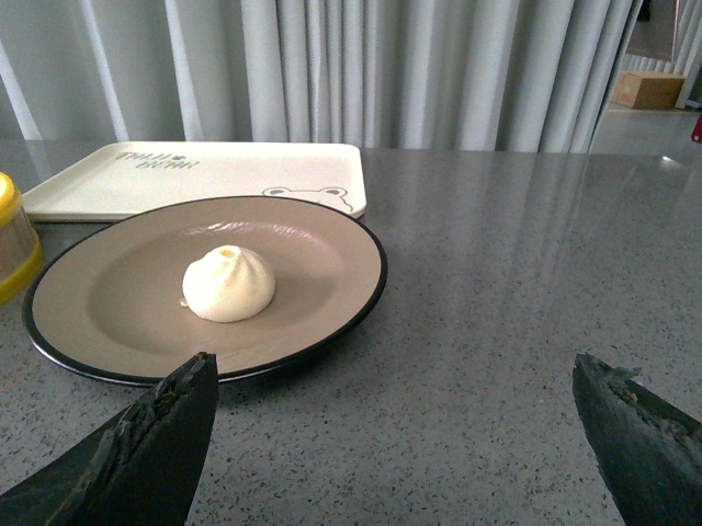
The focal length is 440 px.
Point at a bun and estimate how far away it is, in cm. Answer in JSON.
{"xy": [228, 283], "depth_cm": 26.5}
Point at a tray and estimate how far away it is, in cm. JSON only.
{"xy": [199, 176], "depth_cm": 58.5}
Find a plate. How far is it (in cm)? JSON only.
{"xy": [111, 297], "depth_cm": 28.7}
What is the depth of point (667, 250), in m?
0.42
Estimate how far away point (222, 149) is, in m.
0.68
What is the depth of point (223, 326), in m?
0.28
